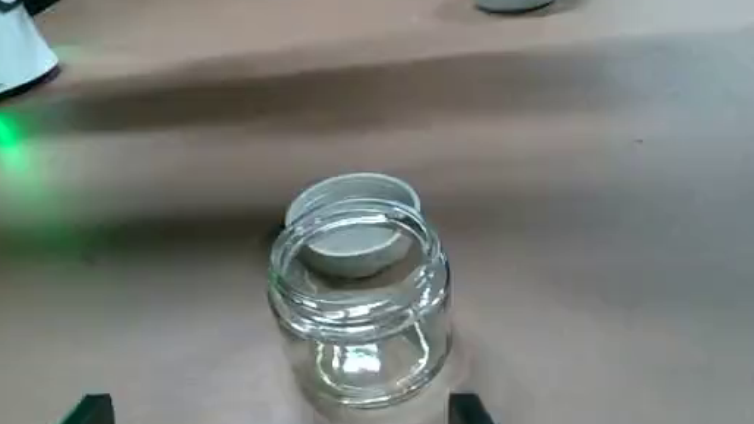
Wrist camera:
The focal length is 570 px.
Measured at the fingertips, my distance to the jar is 8.6 cm.
